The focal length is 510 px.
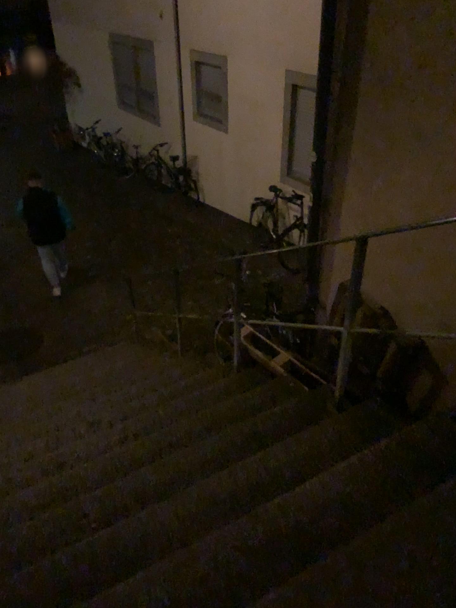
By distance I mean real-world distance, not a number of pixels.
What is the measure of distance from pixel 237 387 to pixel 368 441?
1.18 meters

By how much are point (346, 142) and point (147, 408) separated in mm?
2355

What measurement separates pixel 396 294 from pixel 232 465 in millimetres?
2260

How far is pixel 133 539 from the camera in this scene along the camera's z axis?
173cm

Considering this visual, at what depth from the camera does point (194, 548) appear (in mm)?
1511

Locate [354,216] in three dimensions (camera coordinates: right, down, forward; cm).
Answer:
(97, -62, 390)

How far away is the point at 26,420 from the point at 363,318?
8.71 ft

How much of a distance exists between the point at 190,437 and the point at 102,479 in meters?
0.45

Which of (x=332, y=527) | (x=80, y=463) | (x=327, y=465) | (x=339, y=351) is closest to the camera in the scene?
(x=332, y=527)

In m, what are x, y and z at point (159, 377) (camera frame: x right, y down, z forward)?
(-0.51, 0.60, 3.81)

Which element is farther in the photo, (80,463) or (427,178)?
(427,178)

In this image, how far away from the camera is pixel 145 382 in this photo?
379 centimetres

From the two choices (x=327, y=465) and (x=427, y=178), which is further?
(x=427, y=178)

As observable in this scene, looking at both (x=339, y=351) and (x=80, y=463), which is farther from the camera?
(x=80, y=463)

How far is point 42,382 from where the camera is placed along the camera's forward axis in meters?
4.61

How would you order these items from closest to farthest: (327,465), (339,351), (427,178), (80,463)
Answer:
1. (327,465)
2. (339,351)
3. (80,463)
4. (427,178)

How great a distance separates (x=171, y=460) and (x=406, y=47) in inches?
108

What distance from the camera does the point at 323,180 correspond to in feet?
12.6

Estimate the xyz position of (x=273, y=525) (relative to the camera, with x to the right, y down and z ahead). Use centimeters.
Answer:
(14, 69, 154)

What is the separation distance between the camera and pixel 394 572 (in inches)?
50.4

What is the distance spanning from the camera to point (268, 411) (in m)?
2.50

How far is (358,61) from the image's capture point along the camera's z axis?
344 cm

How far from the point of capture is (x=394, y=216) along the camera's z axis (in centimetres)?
356
